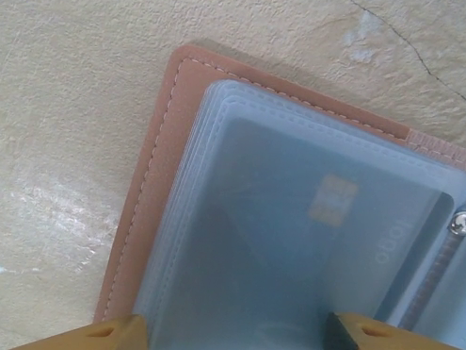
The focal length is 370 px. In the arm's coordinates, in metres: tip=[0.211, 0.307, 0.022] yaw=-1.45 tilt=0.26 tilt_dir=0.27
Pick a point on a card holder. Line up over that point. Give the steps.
Card holder: pixel (157, 170)
Where the gripper would land: (239, 314)
Gap right in the picture ≈ -0.020 m
Gap up in the picture ≈ 0.040 m
Picture right, in the arm's axes = (cos(yaw), sin(yaw)) = (cos(-1.45), sin(-1.45)) = (0.121, -0.993)
Picture up, in the arm's axes = (-sin(yaw), cos(yaw)) = (0.993, 0.121)
Move = gap right · picture right + gap up · picture up = -0.020 · (0.121, -0.993) + 0.040 · (0.993, 0.121) = (0.037, 0.025) m
Goal = tip + move = (0.211, 0.307) + (0.037, 0.025) = (0.248, 0.332) m
Length of the move = √(0.037² + 0.025²) = 0.045 m
Already lined up (within 0.02 m)? 0.045 ≥ 0.02, so no
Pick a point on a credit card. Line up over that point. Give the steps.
Credit card: pixel (313, 227)
Where the gripper would land: (239, 314)
Gap right in the picture ≈ 0.019 m
Gap up in the picture ≈ 0.025 m
Picture right, in the arm's axes = (cos(yaw), sin(yaw)) = (cos(-1.45), sin(-1.45)) = (0.121, -0.993)
Picture up, in the arm's axes = (-sin(yaw), cos(yaw)) = (0.993, 0.121)
Move = gap right · picture right + gap up · picture up = 0.019 · (0.121, -0.993) + 0.025 · (0.993, 0.121) = (0.027, -0.016) m
Goal = tip + move = (0.211, 0.307) + (0.027, -0.016) = (0.238, 0.291) m
Length of the move = √(0.027² + (-0.016)²) = 0.031 m
Already lined up (within 0.02 m)? 0.031 ≥ 0.02, so no
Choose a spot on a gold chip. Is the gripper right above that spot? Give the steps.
Gold chip: pixel (336, 199)
Where the gripper would land: (239, 314)
Gap right in the picture ≈ 0.025 m
Gap up in the picture ≈ 0.032 m
Picture right, in the arm's axes = (cos(yaw), sin(yaw)) = (cos(-1.45), sin(-1.45)) = (0.121, -0.993)
Picture up, in the arm's axes = (-sin(yaw), cos(yaw)) = (0.993, 0.121)
Move = gap right · picture right + gap up · picture up = 0.025 · (0.121, -0.993) + 0.032 · (0.993, 0.121) = (0.035, -0.021) m
Goal = tip + move = (0.211, 0.307) + (0.035, -0.021) = (0.246, 0.286) m
Length of the move = √(0.035² + (-0.021)²) = 0.041 m
Lined up (within 0.02 m)? 0.041 ≥ 0.02, so no
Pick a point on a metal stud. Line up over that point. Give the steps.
Metal stud: pixel (464, 222)
Where the gripper would land: (239, 314)
Gap right in the picture ≈ 0.059 m
Gap up in the picture ≈ 0.026 m
Picture right, in the arm's axes = (cos(yaw), sin(yaw)) = (cos(-1.45), sin(-1.45)) = (0.121, -0.993)
Picture up, in the arm's axes = (-sin(yaw), cos(yaw)) = (0.993, 0.121)
Move = gap right · picture right + gap up · picture up = 0.059 · (0.121, -0.993) + 0.026 · (0.993, 0.121) = (0.033, -0.055) m
Goal = tip + move = (0.211, 0.307) + (0.033, -0.055) = (0.244, 0.252) m
Length of the move = √(0.033² + (-0.055)²) = 0.064 m
Already lined up (within 0.02 m)? 0.064 ≥ 0.02, so no
